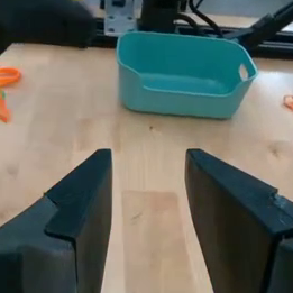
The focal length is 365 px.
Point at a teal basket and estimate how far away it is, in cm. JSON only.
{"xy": [184, 74], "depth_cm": 47.3}
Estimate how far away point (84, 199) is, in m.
0.072
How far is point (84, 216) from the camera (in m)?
0.065
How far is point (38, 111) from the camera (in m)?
0.404
